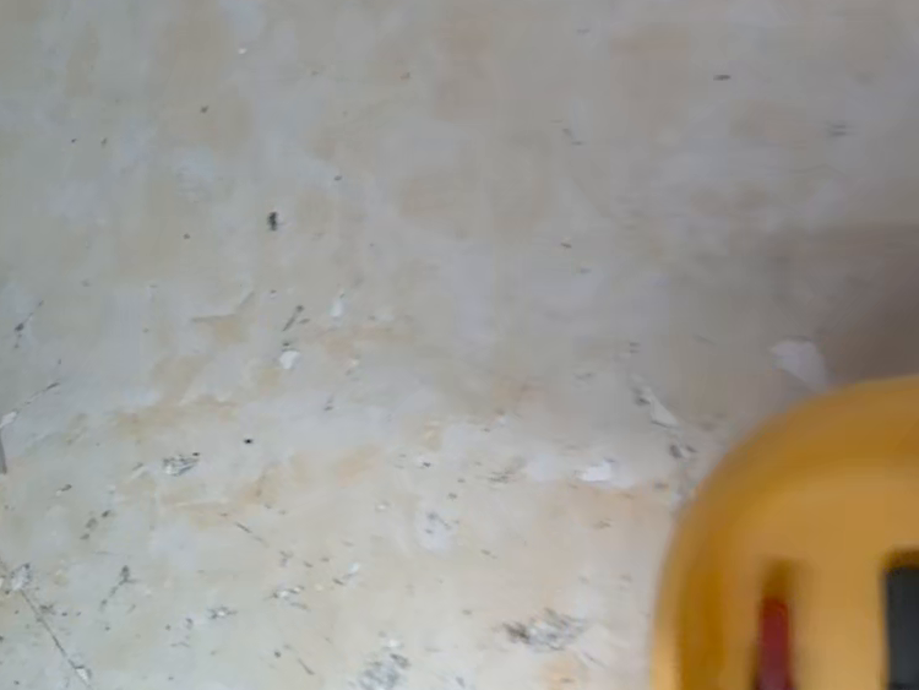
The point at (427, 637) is 0.000 meters above the tabletop.
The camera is 0.244 meters above the tabletop.
